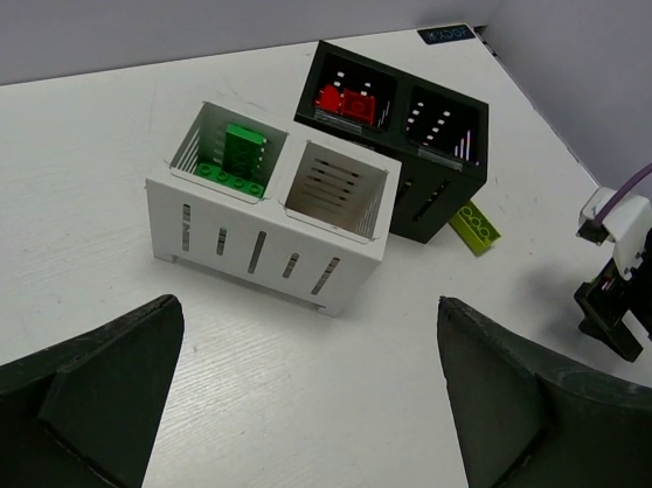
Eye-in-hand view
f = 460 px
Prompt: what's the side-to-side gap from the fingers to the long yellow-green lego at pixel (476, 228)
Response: Something like 18.5 centimetres right.

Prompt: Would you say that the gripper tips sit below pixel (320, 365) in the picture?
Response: No.

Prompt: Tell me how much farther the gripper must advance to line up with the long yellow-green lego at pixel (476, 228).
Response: 29.2 centimetres along the approach axis.

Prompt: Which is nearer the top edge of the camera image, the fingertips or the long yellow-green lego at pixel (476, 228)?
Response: The long yellow-green lego at pixel (476, 228) is closer to the top edge than the fingertips.

